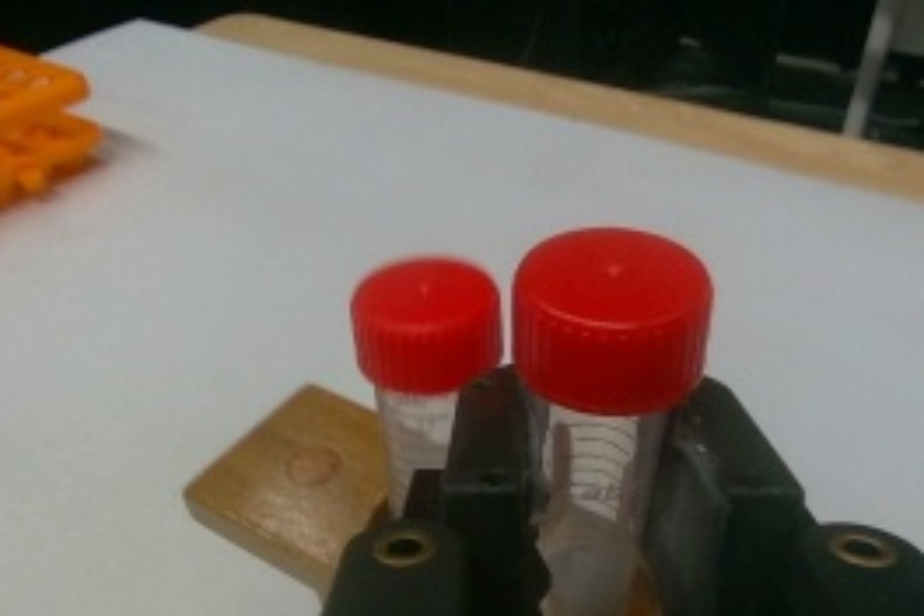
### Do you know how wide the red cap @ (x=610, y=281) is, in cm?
1.7 cm

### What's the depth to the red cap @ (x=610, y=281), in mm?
69 mm

